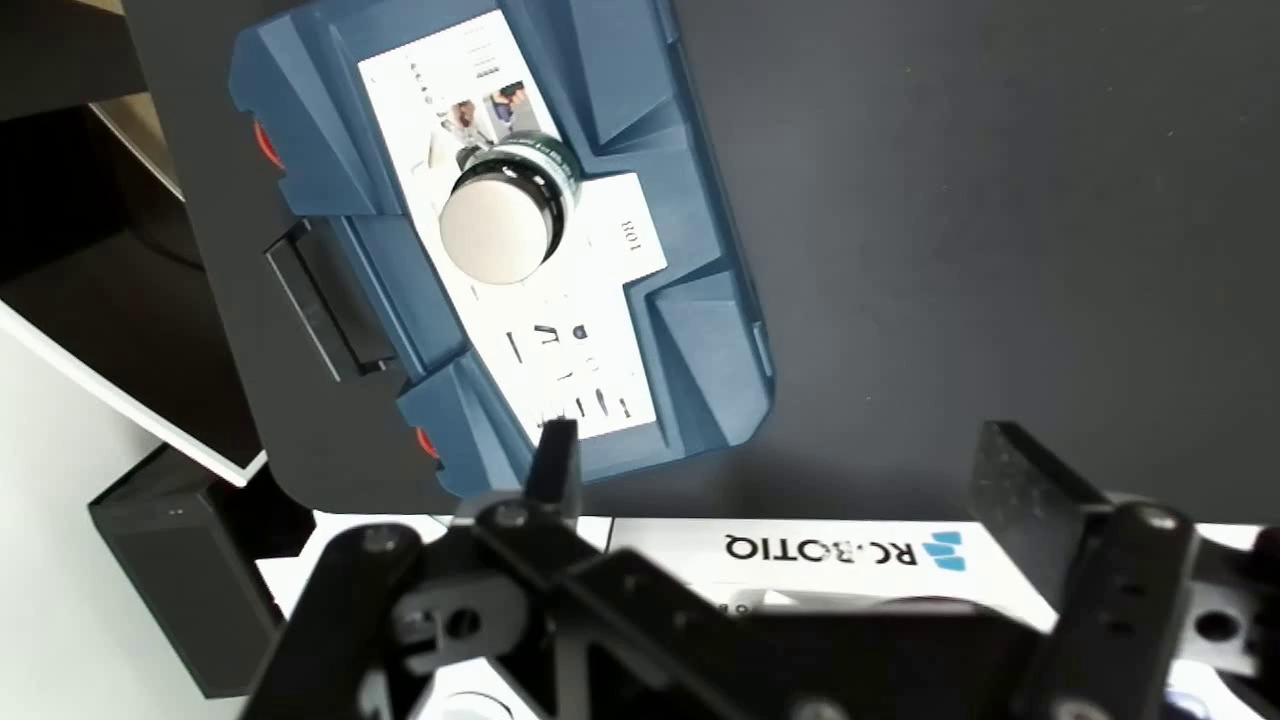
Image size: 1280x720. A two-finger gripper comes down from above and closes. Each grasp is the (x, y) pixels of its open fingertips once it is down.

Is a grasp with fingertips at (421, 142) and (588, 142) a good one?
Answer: No

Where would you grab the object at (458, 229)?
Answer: [[448, 155], [568, 266]]

